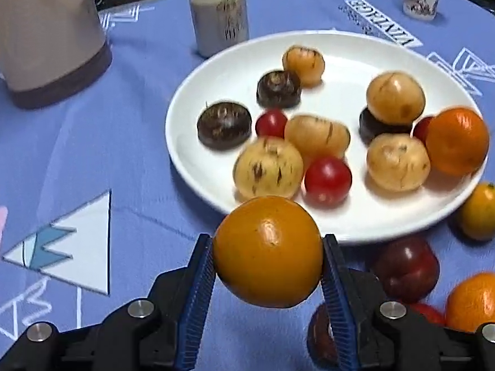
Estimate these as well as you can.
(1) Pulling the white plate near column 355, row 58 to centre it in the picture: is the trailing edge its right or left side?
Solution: right
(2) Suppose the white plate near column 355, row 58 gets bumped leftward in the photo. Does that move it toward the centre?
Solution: yes
